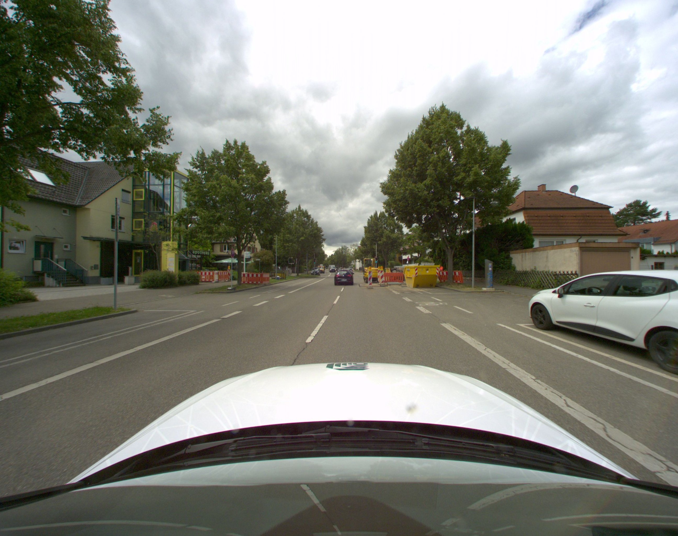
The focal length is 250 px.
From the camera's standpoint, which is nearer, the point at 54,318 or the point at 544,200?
the point at 54,318

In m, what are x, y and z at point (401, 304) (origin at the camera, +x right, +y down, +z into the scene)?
(2.36, 1.54, 10.32)

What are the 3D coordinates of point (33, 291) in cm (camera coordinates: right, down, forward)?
(-1341, 107, 1097)

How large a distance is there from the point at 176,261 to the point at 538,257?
2568cm

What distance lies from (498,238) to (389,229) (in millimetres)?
29809

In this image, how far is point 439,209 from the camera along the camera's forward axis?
57.5ft

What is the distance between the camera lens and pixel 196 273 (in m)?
24.6

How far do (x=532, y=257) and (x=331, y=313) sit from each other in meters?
15.7

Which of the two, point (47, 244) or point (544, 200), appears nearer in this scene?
point (47, 244)

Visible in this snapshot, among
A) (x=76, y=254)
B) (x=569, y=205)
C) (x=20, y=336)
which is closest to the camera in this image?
(x=20, y=336)

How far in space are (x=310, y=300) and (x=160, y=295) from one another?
31.5ft

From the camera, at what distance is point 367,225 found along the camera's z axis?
4918 centimetres

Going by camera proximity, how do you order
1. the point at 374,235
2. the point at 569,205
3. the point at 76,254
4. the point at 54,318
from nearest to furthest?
the point at 54,318
the point at 76,254
the point at 569,205
the point at 374,235

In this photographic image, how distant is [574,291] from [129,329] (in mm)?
10897

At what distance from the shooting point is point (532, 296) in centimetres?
652

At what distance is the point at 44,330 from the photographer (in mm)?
6727

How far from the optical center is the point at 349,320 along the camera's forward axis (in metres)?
7.43

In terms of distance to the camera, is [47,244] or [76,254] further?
[76,254]

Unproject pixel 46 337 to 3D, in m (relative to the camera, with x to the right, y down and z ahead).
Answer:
(-7.26, 1.70, 6.19)

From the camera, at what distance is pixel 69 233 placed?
19.9 metres

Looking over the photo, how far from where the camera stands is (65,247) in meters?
19.8

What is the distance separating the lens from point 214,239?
1640cm

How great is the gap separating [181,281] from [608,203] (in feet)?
128
